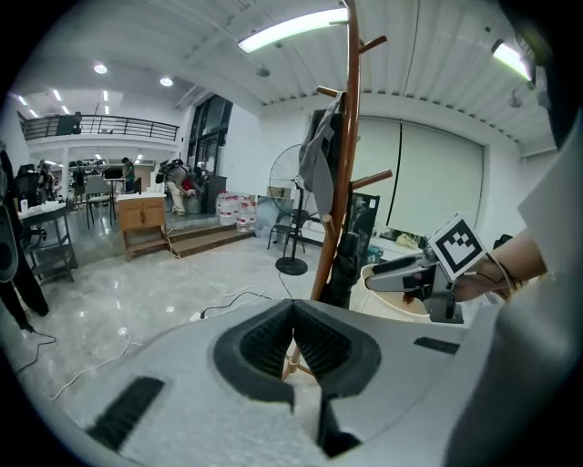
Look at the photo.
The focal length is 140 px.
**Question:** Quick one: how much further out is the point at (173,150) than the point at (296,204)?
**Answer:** about 2.11 metres

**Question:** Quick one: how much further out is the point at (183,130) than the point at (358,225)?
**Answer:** about 2.85 metres

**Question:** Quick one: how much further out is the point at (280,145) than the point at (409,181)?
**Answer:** about 0.76 metres

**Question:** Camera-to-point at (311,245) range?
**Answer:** about 2.61 metres

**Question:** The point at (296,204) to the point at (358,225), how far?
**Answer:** about 1.29 metres

